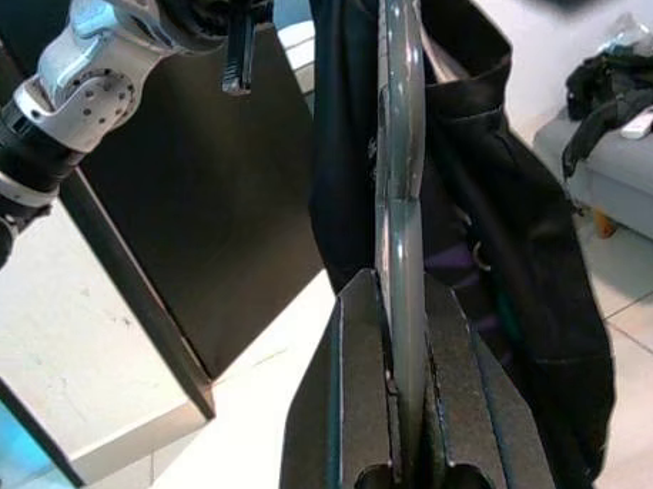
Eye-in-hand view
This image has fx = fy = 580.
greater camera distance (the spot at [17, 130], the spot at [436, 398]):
spot at [17, 130]
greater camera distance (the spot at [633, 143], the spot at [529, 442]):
spot at [633, 143]
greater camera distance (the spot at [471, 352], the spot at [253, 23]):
spot at [253, 23]
